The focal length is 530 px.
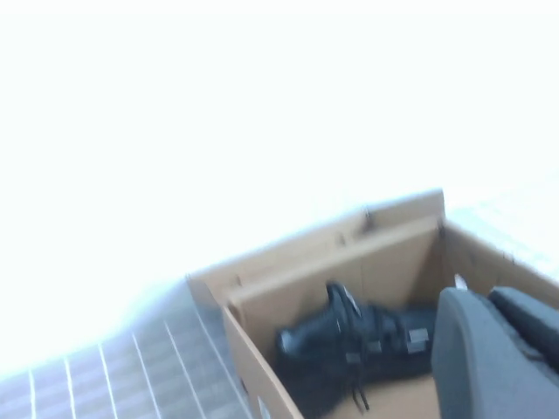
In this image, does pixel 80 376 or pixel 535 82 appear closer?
pixel 80 376

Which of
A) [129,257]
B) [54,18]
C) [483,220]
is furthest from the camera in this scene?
[483,220]

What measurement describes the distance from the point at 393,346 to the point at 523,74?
1.858 feet

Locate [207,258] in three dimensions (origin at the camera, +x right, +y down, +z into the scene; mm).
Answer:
(-103, 56, 793)

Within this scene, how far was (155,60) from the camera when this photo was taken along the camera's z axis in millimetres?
638

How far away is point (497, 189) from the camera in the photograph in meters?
0.960

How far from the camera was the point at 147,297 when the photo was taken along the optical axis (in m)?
0.780

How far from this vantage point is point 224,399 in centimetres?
64.2

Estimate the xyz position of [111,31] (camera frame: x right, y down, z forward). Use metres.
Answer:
(-0.187, -0.215, 0.606)

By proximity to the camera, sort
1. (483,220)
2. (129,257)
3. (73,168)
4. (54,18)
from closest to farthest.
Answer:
(54,18), (73,168), (129,257), (483,220)

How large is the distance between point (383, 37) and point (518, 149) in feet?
1.261

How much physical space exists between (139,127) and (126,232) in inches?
5.79

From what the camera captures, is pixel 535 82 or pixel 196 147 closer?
pixel 196 147

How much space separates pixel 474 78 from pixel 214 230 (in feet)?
1.587

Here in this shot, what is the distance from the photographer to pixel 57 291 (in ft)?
2.351

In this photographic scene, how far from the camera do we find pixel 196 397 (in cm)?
65.2

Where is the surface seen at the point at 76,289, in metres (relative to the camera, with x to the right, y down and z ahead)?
(-0.272, 0.093, 0.727)

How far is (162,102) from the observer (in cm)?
66.2

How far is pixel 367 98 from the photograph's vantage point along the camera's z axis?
79.0 centimetres

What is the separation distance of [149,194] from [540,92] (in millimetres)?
695

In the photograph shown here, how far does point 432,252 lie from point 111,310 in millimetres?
457

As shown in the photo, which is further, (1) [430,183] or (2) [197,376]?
(1) [430,183]

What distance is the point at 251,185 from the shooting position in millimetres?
770
